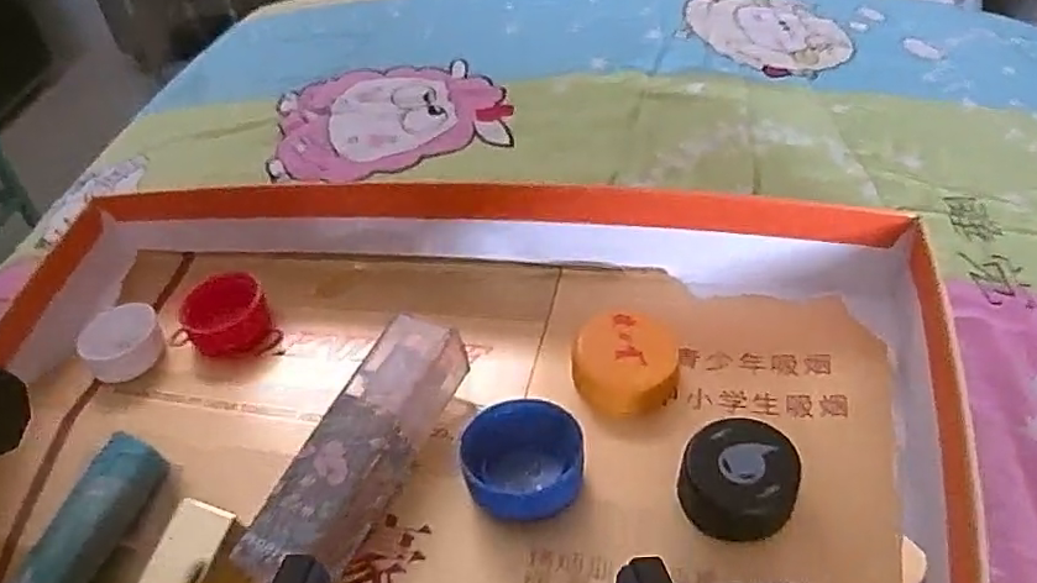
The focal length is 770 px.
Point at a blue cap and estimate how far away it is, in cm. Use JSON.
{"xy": [524, 448], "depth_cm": 19.2}
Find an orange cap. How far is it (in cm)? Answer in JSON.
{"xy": [627, 353], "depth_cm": 20.1}
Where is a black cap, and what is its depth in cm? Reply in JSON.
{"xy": [737, 471], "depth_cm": 16.8}
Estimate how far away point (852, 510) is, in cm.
16.9
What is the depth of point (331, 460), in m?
0.18
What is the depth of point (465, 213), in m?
0.24
